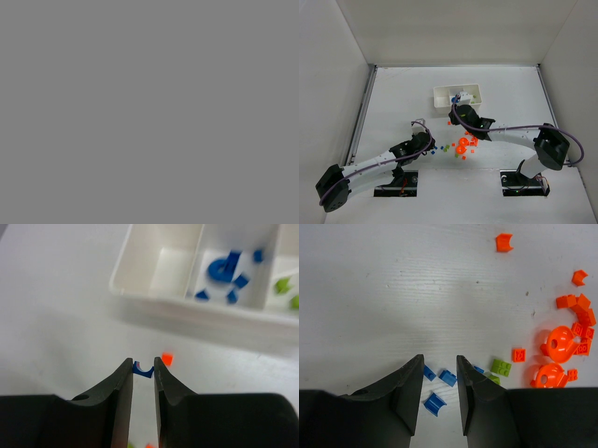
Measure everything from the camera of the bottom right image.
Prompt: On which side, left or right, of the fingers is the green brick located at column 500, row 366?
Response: Right

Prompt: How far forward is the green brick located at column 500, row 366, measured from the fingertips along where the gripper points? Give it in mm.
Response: 21 mm

